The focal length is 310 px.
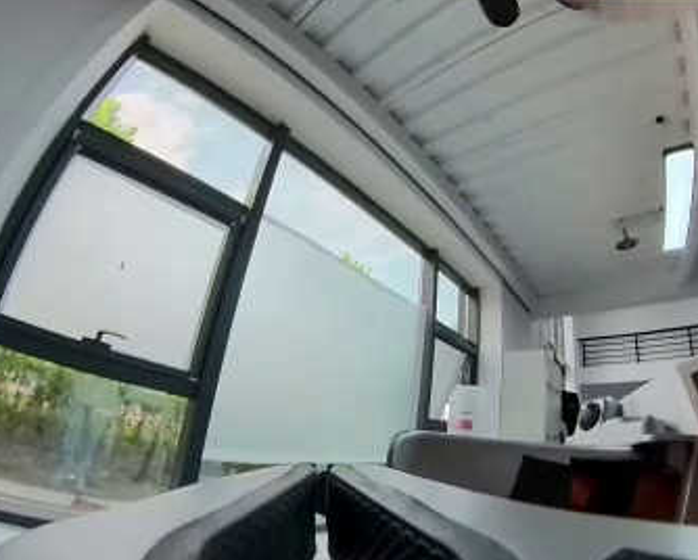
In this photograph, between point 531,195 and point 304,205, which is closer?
point 304,205

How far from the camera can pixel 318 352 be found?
5.759ft

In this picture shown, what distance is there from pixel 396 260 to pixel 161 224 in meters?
1.794

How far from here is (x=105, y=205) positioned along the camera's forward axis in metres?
1.095

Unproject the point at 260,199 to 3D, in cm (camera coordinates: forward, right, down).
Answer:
(158.0, -45.6, -42.4)

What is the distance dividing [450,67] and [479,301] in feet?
8.008

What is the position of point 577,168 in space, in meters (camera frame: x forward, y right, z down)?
(2.116, 1.757, -0.881)

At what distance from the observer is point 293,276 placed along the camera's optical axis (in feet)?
5.711

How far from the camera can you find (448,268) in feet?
10.165

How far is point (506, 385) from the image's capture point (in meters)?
2.772

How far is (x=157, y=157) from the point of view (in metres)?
1.241

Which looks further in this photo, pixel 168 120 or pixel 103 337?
pixel 168 120

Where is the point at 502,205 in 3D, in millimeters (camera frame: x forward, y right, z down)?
(2696, 1379, -678)

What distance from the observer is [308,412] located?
161.1cm

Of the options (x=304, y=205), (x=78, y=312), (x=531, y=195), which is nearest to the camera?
(x=78, y=312)

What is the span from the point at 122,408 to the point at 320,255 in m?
1.348

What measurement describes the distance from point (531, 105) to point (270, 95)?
1613 mm

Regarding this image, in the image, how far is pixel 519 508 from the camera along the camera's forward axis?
64mm

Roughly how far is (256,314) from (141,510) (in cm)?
151.8

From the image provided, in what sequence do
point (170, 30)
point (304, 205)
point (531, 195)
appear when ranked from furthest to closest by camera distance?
point (531, 195) → point (304, 205) → point (170, 30)

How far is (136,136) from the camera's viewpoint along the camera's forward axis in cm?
126.3

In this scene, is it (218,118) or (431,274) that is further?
(431,274)

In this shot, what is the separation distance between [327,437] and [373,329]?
79.7 centimetres
